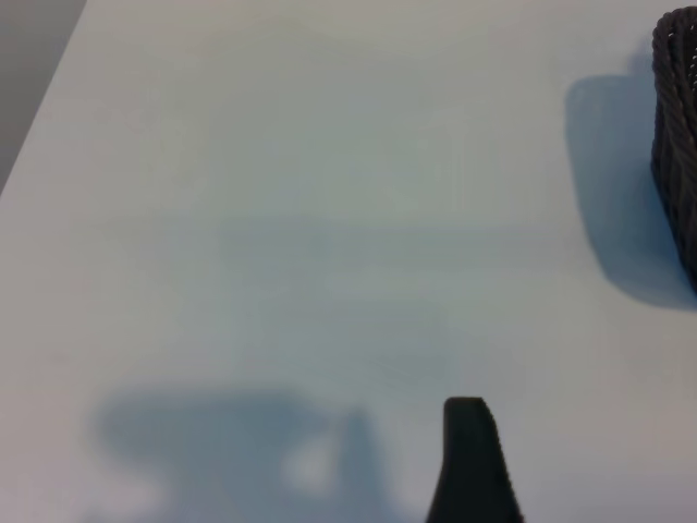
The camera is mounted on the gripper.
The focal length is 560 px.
- What is the distance between the camera and point 351,142 (cm)? Just the number.
= 37.7
- Given the bare white table at 273,218 and the basket at 677,131, return the one closer to the camera.
= basket
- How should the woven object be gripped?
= Grip it gently by its rim so the weave isn't crushed.
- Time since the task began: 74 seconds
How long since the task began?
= The task began 74 seconds ago.
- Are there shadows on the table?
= Yes, there are.
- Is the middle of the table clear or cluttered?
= The middle of the table is clear.
- Checking: how far is point 146,300 from my camera right now (cm)? Just the number.
= 30.8
